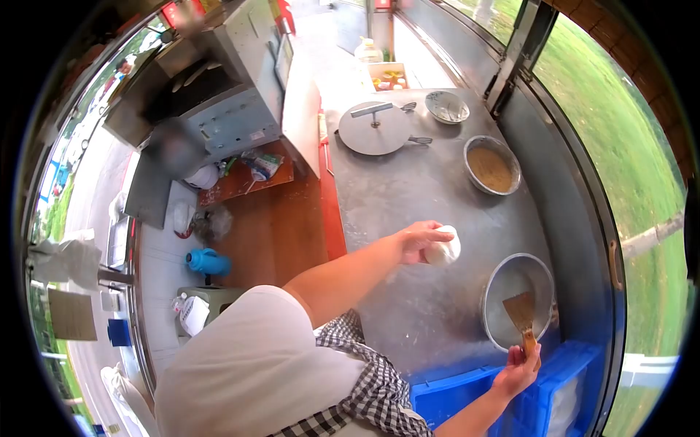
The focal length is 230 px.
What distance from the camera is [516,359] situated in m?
0.352

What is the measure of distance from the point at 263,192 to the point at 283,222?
0.312 meters

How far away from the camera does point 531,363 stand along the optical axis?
29.1 cm

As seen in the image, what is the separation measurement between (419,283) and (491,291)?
0.210 m

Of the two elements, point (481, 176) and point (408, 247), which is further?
point (481, 176)

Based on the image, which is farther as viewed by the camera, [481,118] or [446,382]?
[481,118]

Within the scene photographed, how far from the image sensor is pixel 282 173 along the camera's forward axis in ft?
4.544

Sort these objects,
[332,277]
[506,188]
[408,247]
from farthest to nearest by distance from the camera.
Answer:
[506,188] → [408,247] → [332,277]

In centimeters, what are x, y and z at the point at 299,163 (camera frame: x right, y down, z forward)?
(-39.6, -45.7, 142.0)

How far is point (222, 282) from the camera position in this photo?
1.494 metres

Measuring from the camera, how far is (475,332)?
559 mm

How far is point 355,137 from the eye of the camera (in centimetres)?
70.5

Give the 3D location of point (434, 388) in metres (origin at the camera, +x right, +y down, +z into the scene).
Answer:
(0.203, 0.424, 0.473)

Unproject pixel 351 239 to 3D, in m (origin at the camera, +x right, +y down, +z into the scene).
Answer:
(-0.022, 0.023, 0.644)

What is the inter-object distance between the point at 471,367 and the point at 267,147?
1633 mm

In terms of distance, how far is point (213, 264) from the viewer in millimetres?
1309

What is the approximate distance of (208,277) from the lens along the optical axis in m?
1.442

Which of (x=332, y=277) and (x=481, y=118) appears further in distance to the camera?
(x=481, y=118)

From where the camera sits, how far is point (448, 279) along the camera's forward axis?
0.600m

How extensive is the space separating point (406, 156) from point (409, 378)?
0.695 m

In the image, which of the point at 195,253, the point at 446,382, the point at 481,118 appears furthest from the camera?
the point at 195,253

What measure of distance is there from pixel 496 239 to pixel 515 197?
19.5 centimetres

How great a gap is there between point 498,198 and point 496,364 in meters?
0.555
